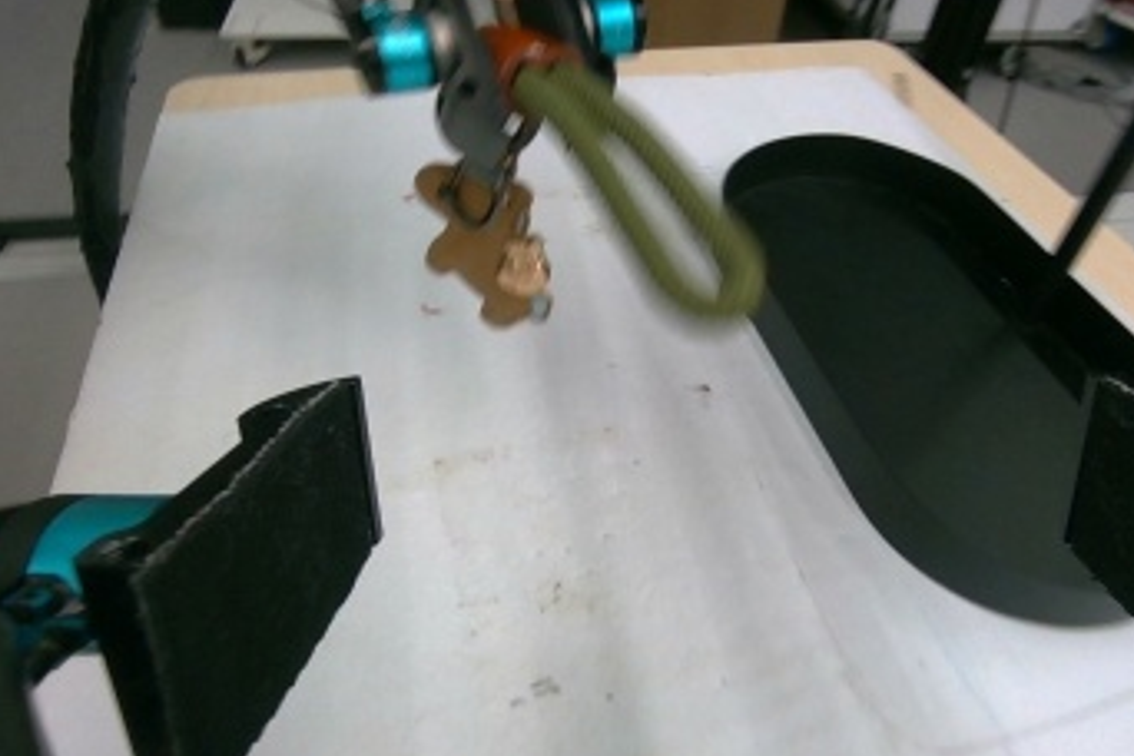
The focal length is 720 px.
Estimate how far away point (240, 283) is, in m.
0.351
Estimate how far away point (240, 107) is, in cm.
46.9
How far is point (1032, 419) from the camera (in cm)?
32.2
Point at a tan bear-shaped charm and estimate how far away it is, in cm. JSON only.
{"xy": [485, 250], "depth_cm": 21.1}
